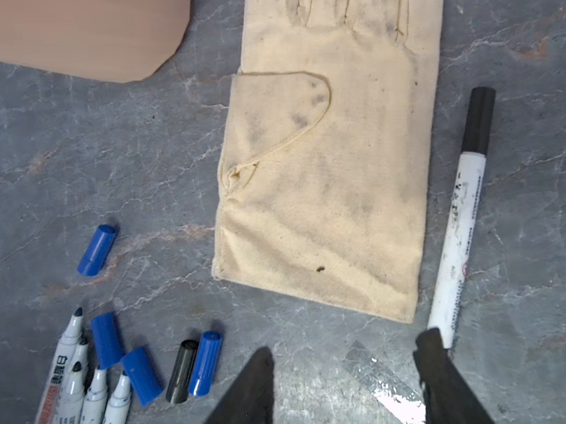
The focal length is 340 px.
1. Checking: how far is the glove at pixel (331, 145) from my camera right now?
a. 10.1 cm
b. 14.3 cm
c. 20.3 cm
c
2. Range to the surface at (9, 6)?
a. 16.9 cm
b. 28.4 cm
c. 10.0 cm
d. 6.0 cm
a
3. Could you estimate how much farther the surface at (173, 13) is from the camera than the capped pen at pixel (461, 223)?
a. 6.8 cm
b. 13.0 cm
c. 3.6 cm
a
4. Where along the depth axis is the surface at (195, 36), counting from the camera?
a. 111.9 cm
b. 53.1 cm
c. 12.0 cm
d. 25.2 cm
d
5. In this photo, does the surface at (538, 301) lie less than 6 cm from the point the shot was taken from?
a. No
b. Yes
a
6. Measure the capped pen at pixel (461, 223) to the glove at pixel (331, 145), straight line.
a. 8.7 cm
b. 4.9 cm
c. 2.8 cm
d. 15.3 cm
a
7. So how far away from us is the surface at (147, 25) in this picture?
a. 2.2 cm
b. 10.3 cm
c. 22.1 cm
d. 4.8 cm
c
8. what is distance of the surface at (160, 204) to the camera
a. 58.8 cm
b. 26.8 cm
b
